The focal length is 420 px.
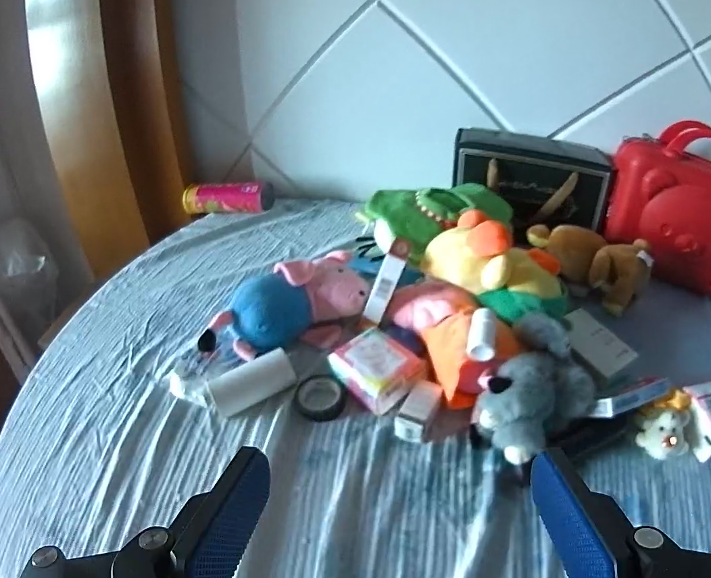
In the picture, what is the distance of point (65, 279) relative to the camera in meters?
1.219

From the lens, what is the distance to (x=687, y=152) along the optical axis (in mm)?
512

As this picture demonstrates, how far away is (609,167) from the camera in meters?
0.580

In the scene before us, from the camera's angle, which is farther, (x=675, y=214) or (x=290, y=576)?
(x=675, y=214)

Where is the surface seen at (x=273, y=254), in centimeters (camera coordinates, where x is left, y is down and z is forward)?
(14.4, -6.2, 72.1)

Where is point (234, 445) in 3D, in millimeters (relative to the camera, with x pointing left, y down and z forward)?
(133, 163, 412)

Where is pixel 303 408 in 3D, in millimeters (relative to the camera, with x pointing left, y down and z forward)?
(58, 127, 434)

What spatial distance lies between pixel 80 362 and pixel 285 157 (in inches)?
23.19

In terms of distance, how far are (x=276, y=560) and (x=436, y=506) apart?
0.515ft

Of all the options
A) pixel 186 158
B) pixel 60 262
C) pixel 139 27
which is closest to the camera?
pixel 139 27

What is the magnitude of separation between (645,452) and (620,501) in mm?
77

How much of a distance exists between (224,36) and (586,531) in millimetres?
961

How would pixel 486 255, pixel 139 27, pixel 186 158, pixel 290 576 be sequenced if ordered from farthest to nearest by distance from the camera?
pixel 186 158, pixel 139 27, pixel 486 255, pixel 290 576

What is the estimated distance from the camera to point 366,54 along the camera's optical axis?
2.318 feet

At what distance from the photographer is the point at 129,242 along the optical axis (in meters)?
0.943

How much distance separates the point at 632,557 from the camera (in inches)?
2.21

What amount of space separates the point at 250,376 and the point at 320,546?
0.198 metres

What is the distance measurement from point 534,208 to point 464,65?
29.5 centimetres

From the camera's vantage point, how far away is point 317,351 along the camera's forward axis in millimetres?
518

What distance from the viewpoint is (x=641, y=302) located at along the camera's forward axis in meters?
0.560

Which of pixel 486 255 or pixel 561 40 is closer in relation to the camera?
pixel 486 255

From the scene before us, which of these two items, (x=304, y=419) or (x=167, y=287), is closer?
(x=304, y=419)

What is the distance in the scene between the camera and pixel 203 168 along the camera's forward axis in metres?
0.950
